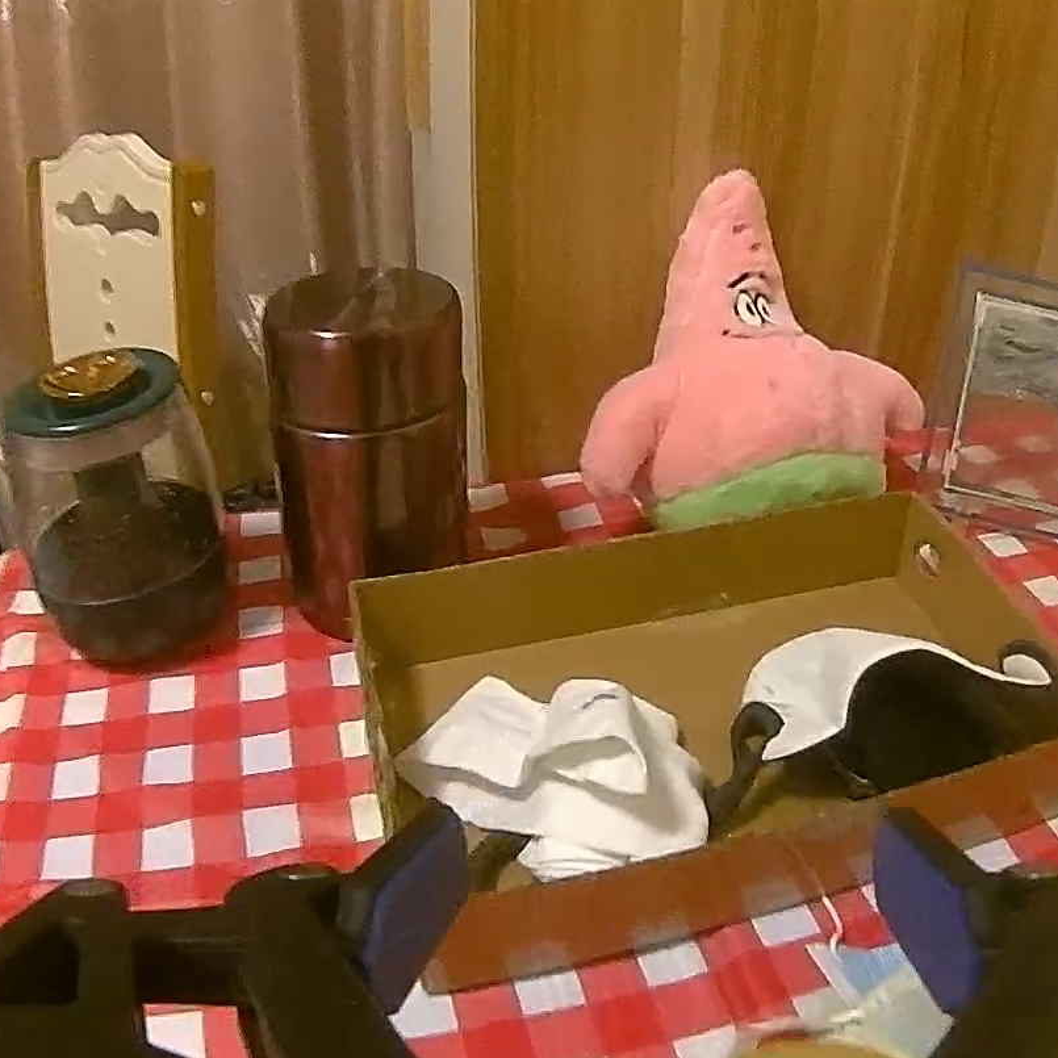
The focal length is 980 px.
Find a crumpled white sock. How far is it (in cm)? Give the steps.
Pixel: (569, 776)
Endpoints: (526, 836), (629, 692)
Span in pixels = sqrt((629 - 526)^2 + (836 - 692)^2) = 177 px
Actual span ≈ 7.8 cm
Depth = focal length * actual span / span in pixels = 980 * 7.8 / 177 = 43.2 cm
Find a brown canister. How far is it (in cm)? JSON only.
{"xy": [366, 447], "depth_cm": 48.3}
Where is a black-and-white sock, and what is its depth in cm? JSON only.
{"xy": [898, 710], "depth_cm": 43.1}
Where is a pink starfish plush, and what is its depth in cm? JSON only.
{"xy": [753, 401], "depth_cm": 55.0}
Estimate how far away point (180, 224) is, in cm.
85.6
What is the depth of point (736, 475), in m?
0.558
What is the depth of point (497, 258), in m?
0.597
